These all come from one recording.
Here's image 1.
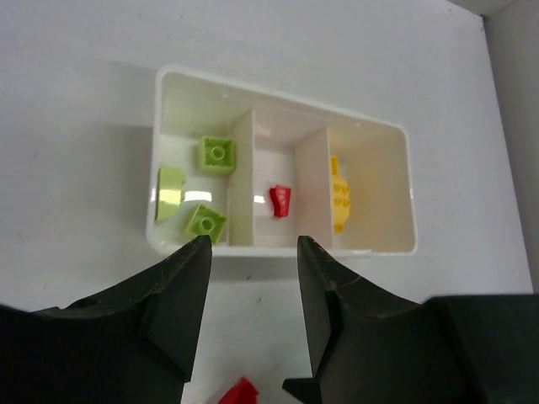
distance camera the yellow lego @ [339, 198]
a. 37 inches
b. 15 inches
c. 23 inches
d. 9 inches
b

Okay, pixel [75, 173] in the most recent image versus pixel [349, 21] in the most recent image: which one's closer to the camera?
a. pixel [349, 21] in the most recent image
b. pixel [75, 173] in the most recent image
b

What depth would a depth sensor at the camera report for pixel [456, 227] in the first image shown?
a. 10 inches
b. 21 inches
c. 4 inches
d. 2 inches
b

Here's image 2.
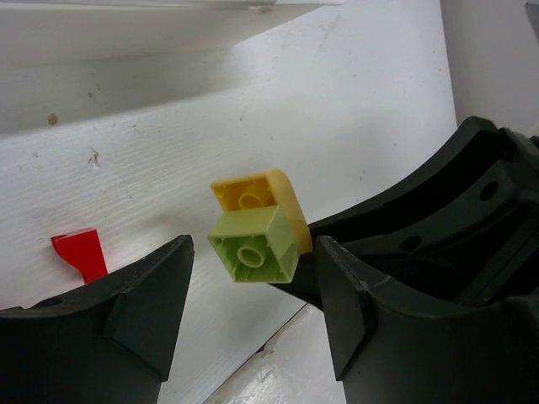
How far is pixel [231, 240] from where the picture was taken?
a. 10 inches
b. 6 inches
b

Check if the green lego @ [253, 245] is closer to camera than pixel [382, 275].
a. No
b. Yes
a

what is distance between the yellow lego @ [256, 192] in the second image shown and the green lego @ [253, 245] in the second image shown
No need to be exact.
1 inch

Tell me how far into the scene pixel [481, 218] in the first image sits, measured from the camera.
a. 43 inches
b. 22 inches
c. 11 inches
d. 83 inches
b

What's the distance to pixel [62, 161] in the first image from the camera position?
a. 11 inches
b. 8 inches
a

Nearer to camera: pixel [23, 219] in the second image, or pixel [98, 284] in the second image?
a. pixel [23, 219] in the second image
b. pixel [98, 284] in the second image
b

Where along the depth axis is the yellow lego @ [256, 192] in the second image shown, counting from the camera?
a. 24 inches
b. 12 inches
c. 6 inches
c

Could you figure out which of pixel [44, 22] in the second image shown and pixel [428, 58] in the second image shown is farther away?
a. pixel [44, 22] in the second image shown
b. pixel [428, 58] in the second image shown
b

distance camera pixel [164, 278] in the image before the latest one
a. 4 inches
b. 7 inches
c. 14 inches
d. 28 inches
a

